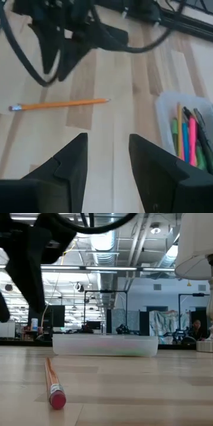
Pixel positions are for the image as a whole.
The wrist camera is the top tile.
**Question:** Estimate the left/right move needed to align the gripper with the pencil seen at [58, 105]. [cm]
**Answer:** left 6.9

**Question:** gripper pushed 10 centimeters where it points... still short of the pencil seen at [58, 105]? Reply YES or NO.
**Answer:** YES

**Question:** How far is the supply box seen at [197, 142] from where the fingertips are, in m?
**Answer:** 0.335

